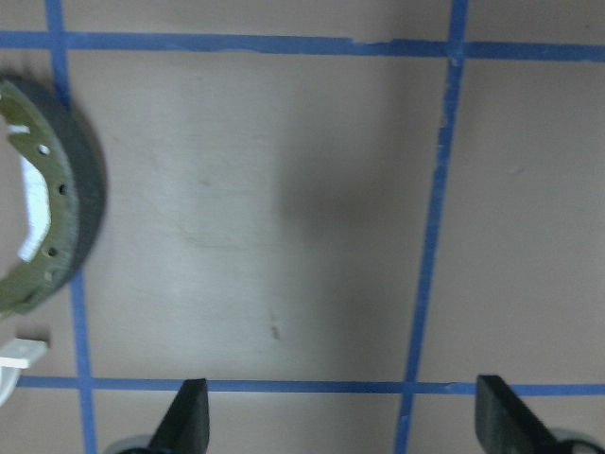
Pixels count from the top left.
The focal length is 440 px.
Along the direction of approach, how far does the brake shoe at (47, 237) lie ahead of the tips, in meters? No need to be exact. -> 0.12 meters.
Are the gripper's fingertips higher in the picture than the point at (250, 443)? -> Yes.
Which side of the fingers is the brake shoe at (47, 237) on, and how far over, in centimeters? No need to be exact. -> Left 18 centimeters.
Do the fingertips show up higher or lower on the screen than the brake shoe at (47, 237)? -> Lower.
